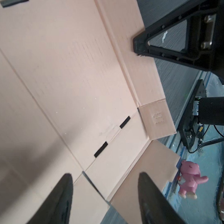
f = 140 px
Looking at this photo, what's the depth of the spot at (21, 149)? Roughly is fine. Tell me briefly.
Roughly 10cm.
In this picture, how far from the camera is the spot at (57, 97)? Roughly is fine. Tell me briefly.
Roughly 12cm.
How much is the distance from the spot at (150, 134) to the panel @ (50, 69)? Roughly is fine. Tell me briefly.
Close to 16cm.
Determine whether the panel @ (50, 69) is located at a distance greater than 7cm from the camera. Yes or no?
Yes
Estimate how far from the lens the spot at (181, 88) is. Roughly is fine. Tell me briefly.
The spot at (181, 88) sits about 33cm away.
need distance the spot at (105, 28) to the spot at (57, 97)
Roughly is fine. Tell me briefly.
Approximately 10cm.
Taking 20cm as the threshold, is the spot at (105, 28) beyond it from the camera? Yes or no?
No
